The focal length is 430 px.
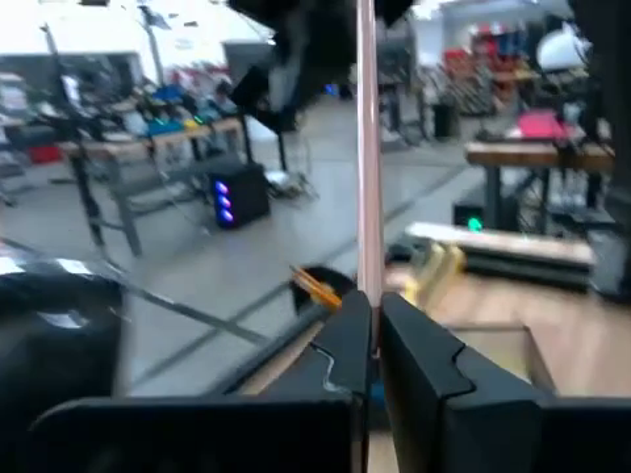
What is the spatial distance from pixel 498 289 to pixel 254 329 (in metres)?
1.811

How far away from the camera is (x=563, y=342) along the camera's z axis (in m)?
0.472

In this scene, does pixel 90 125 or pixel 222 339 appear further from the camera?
pixel 90 125

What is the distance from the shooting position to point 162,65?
15.146 feet

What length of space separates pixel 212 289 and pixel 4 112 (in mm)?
4098

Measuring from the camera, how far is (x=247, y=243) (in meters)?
3.470

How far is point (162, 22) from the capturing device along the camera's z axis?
14.877 feet

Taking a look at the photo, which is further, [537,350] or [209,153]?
[209,153]

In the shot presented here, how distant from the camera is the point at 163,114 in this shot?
11.871 feet

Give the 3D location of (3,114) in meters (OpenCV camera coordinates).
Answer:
(-3.562, -1.391, 5.092)

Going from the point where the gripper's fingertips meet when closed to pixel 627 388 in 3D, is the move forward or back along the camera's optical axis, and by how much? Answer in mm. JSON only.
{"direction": "forward", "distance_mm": 284}

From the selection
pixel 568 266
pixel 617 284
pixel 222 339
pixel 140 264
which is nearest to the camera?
pixel 617 284

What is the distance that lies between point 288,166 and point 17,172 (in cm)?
334.9

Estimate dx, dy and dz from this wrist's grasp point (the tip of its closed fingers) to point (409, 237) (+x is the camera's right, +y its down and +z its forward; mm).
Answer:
(158, -19, 674)

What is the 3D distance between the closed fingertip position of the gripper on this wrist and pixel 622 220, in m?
0.543

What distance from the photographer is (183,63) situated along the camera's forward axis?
15.264 feet

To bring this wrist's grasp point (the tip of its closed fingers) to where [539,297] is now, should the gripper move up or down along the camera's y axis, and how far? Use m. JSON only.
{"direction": "down", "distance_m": 0.065}

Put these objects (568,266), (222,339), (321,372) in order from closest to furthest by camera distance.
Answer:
1. (321,372)
2. (568,266)
3. (222,339)

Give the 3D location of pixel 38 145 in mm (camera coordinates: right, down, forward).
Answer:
(-3379, -1118, 5423)

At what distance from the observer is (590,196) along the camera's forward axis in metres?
1.988

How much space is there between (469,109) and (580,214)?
3.719 meters

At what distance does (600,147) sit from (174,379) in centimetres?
193.4

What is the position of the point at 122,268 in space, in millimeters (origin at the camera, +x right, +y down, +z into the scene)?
(-1440, 244, 3290)

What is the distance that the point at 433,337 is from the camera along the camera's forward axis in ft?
0.252

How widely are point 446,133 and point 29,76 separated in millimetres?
5008

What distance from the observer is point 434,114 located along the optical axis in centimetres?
553.0

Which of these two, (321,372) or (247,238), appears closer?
(321,372)
